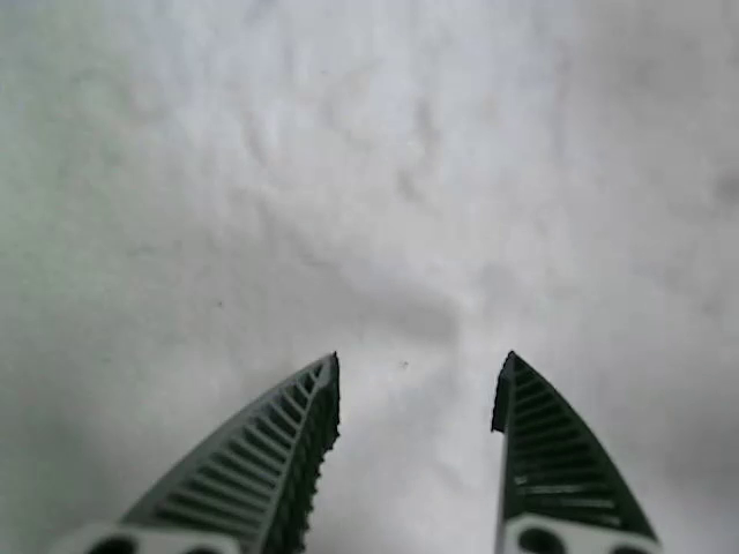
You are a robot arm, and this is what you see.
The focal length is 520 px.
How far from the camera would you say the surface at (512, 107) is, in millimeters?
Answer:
Roughly 127 millimeters.
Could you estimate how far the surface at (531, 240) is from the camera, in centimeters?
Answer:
Roughly 13.3 centimeters.
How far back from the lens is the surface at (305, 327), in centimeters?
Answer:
Roughly 14.3 centimeters.
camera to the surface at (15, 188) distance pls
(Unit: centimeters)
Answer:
Roughly 14.2 centimeters.
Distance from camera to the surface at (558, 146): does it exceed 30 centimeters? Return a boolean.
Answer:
False
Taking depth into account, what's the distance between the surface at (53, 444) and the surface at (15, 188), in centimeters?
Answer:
Roughly 7.7 centimeters.
